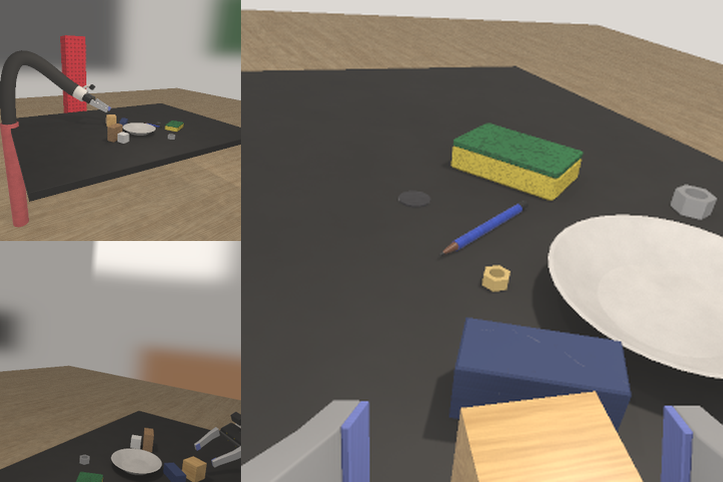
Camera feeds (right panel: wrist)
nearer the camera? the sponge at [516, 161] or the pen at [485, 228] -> pen
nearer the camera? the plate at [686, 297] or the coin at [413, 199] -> plate
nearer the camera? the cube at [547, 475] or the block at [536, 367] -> cube
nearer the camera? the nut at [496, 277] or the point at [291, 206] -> nut at [496, 277]
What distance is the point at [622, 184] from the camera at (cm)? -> 49.5
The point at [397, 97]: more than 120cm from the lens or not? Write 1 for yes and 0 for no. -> 0
